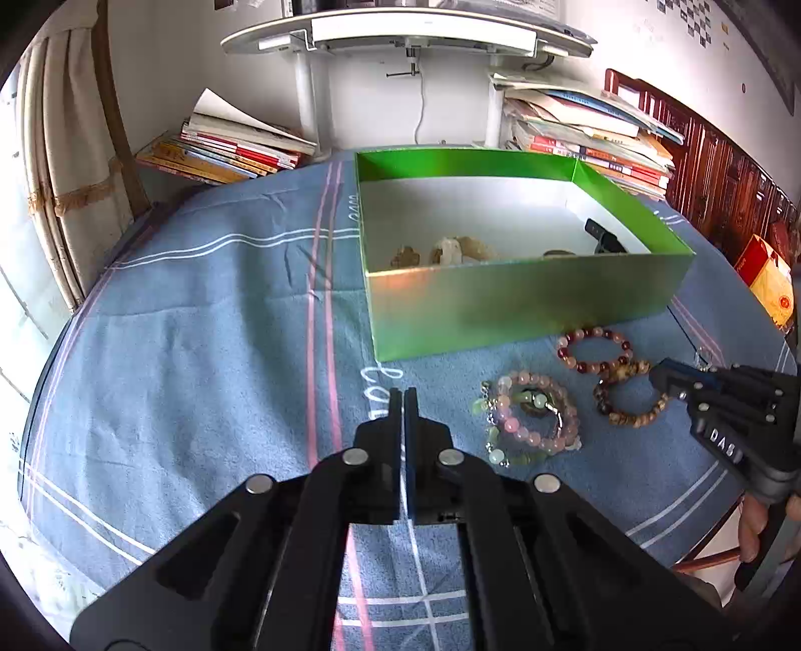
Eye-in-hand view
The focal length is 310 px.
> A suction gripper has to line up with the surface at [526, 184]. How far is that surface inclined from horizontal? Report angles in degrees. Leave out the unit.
84
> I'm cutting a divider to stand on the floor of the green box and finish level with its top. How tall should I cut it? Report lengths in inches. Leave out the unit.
2.8
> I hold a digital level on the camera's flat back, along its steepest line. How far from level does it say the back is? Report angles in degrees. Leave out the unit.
41
